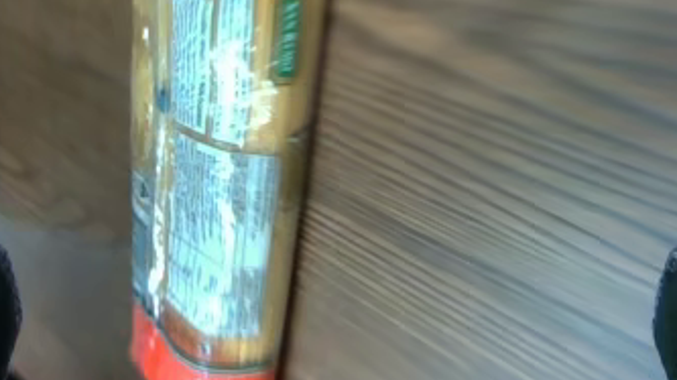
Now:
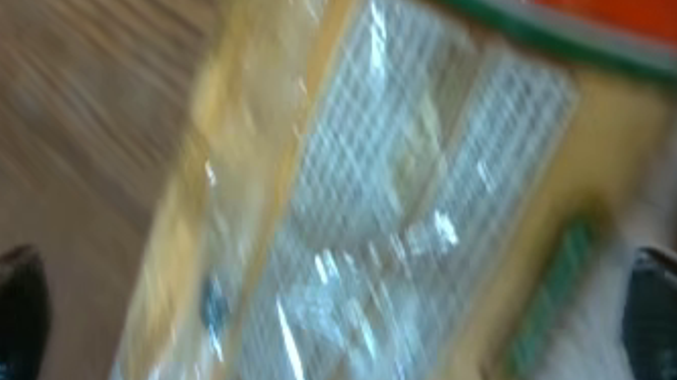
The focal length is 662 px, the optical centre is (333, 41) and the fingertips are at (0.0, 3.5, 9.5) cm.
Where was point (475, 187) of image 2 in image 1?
out of view
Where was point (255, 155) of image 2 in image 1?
[156, 10]
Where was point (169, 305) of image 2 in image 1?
[145, 109]
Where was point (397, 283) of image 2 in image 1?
[221, 44]
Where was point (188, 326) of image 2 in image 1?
[153, 112]
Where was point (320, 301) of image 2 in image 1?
[196, 66]
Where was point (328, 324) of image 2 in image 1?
[202, 75]
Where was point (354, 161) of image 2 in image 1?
out of view
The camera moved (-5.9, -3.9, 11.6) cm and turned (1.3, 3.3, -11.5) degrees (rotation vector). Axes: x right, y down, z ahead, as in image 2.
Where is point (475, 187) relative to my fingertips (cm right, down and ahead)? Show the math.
Match in image 1: out of view, so can't triangulate
Depth by eye ≈ 9.3 cm
Right of the camera = (x − centre x) × depth / focal length = (475 − 333) × 9.3 / 662 = 2.0 cm
Down from the camera = (y − centre y) × depth / focal length = (187 − 41) × 9.3 / 662 = 2.1 cm
From the fingertips = (right, down, depth) − fingertips = (2.0, 2.1, 9.3) − (0.0, 3.5, 9.5) = (2.0, -1.4, -0.2) cm
Between the fingers? maybe
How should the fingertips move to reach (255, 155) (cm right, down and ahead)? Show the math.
Match in image 1: (156, 10)
Lens distortion: small
With the camera's turn undone = (156, 10) rotated by (-1.3, -3.3, 11.5) degrees = (123, -15)
Parallax in y = -15 − 155 = -170 px
Pixels from centre = -15 − 41 = -56 px
Depth = (focal length × move down − pixels from centre × move ahead) / parallax = (662 × (-3.9) − (-56) × 11.6) / (-170) = (-2581.8 − (-649.6)) / (-170) = -1932.2 / (-170) = 11.4 cm
Right of the camera = (x − centre x) × depth / focal length = (255 − 333) × 11.4 / 662 = -1.3 cm
Down from the camera = (y − centre y) × depth / focal length = (155 − 41) × 11.4 / 662 = 2.0 cm
From the fingertips = (right, down, depth) − fingertips = (-1.3, 2.0, 11.4) − (0.0, 3.5, 9.5) = (-1.3, -1.5, 1.9) cm
Between the fingers? no
